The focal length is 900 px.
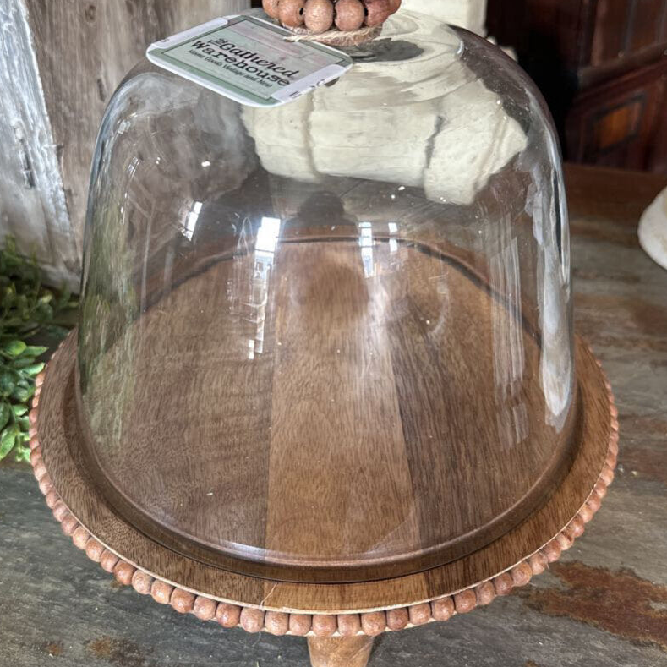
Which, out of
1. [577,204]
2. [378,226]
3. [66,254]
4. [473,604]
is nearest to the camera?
[473,604]

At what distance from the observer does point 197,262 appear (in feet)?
2.27

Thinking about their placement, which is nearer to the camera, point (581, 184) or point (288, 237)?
point (288, 237)

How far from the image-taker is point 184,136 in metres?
0.66

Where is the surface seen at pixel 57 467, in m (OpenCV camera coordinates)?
(-0.20, 0.10, 0.64)

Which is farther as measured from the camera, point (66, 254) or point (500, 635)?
point (66, 254)

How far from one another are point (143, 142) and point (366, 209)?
174 mm

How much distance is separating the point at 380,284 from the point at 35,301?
1.54ft

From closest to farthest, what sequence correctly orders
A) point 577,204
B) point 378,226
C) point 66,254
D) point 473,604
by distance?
point 473,604 < point 378,226 < point 66,254 < point 577,204

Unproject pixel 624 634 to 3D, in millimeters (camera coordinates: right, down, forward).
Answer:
(240, 249, 748)

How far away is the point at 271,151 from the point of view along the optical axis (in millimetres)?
664

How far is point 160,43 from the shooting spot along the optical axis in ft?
2.02

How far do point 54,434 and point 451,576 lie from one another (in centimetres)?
31

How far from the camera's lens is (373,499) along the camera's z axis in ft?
2.11

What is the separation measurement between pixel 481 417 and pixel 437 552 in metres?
0.13

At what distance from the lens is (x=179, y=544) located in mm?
594

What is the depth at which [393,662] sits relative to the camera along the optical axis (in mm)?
728

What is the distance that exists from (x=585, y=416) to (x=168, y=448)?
32 centimetres

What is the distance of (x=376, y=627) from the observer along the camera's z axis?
0.55m

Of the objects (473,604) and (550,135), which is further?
(550,135)

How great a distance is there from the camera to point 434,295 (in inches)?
28.5

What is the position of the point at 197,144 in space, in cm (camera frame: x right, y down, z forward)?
(-10, -14, 65)

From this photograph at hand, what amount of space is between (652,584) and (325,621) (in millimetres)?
371
